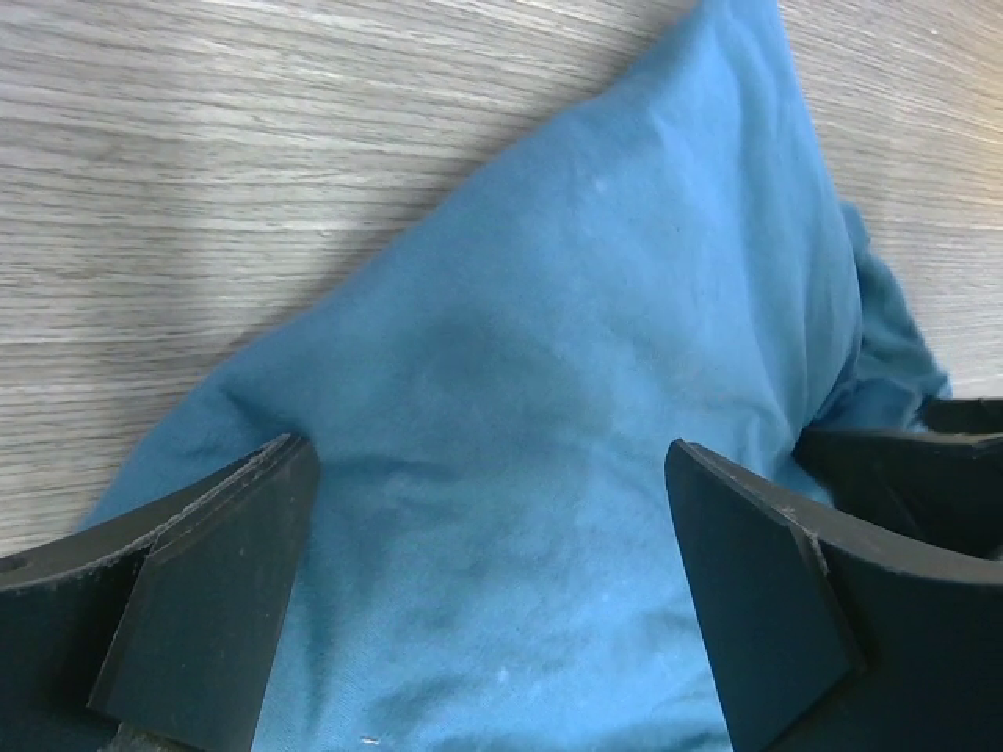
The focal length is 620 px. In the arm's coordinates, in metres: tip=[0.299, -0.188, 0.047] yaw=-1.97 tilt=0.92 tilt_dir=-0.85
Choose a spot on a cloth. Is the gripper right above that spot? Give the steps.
Cloth: pixel (655, 274)
Going straight down, the gripper lands at: (457, 443)
Error right in the picture ≈ 0.063 m
Error up in the picture ≈ 0.046 m
Picture right, in the arm's axes = (cos(yaw), sin(yaw)) = (cos(-1.97), sin(-1.97)) = (-0.389, -0.921)
Picture up, in the arm's axes = (-sin(yaw), cos(yaw)) = (0.921, -0.389)
Move = error right · picture right + error up · picture up = 0.063 · (-0.389, -0.921) + 0.046 · (0.921, -0.389) = (0.018, -0.076) m
Target = tip + move = (0.299, -0.188) + (0.018, -0.076) = (0.317, -0.264) m
Length of the move = √(0.018² + (-0.076)²) = 0.078 m
Lined up (within 0.02 m)? 0.078 ≥ 0.02, so no
